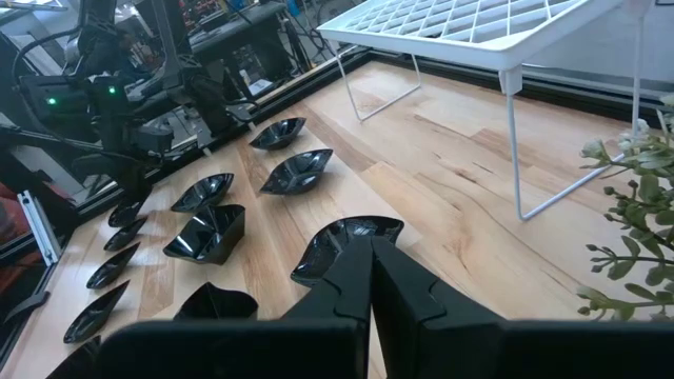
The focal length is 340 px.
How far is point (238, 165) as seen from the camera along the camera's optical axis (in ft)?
2.039

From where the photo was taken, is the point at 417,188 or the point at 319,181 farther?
the point at 319,181

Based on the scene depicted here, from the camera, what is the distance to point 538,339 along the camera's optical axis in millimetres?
35

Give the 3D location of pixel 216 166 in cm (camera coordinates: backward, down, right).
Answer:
(-66.2, -4.7, -23.6)

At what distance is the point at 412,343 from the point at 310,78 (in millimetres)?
783

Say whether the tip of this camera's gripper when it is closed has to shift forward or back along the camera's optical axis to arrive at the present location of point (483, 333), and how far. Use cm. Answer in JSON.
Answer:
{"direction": "back", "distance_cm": 7.0}

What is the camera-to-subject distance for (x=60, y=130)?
1.795ft

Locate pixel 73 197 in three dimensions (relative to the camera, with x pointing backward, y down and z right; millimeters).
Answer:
(-724, 13, -568)

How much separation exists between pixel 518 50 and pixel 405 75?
0.449 m

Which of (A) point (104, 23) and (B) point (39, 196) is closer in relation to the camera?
(A) point (104, 23)

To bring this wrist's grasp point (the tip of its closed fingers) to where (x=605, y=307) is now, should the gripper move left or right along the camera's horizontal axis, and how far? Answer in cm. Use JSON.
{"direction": "right", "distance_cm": 9.1}

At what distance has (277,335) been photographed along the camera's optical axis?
0.035 meters

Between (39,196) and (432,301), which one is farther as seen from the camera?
(39,196)

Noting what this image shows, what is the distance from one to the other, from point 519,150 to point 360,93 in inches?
14.29

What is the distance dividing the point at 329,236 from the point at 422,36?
0.201 m

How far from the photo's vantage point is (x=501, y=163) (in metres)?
0.347

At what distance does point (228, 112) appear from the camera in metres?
0.741

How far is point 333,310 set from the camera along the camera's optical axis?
0.201ft

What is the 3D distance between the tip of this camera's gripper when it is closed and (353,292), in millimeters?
42

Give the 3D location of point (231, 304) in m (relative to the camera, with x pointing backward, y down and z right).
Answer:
(-0.327, 0.109, -0.102)

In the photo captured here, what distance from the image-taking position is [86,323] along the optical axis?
0.419 metres

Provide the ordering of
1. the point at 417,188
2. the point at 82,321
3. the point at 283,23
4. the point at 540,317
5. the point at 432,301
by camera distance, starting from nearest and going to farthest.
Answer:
the point at 432,301 → the point at 540,317 → the point at 417,188 → the point at 82,321 → the point at 283,23

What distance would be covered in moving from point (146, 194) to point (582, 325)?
0.761 metres

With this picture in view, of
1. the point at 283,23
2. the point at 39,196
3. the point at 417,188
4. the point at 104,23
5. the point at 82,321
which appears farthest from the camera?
the point at 283,23

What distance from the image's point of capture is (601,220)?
0.864ft

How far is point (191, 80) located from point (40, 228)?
39.6 centimetres

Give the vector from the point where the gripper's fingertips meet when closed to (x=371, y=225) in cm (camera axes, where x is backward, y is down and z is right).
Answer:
(-20.6, 1.3, 2.0)
